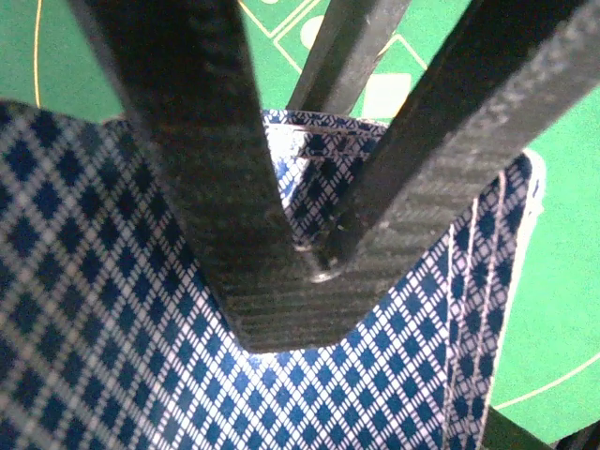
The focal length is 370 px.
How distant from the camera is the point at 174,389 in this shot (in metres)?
0.045

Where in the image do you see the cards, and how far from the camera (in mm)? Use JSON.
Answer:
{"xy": [112, 319], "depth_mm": 35}

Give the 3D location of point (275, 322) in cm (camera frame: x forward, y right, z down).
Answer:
(4.6, -0.4, 1.2)

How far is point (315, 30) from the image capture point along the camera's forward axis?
0.208 m

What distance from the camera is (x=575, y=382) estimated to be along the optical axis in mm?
230

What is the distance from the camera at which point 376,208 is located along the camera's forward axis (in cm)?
4.1

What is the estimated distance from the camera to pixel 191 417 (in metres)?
0.045

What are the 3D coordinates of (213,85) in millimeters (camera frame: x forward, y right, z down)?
(27, -7, -10)

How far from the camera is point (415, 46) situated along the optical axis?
20.8 centimetres

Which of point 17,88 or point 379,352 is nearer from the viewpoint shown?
point 379,352

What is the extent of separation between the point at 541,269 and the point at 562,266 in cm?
1.3

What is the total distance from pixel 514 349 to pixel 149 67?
0.867 ft

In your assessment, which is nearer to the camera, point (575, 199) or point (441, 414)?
point (441, 414)

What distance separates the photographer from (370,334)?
5.0 centimetres

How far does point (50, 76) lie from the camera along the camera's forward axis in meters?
0.220

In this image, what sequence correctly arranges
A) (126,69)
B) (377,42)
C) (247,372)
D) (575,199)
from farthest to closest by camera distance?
1. (575,199)
2. (377,42)
3. (247,372)
4. (126,69)

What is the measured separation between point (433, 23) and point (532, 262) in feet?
0.501

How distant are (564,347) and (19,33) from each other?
385 mm
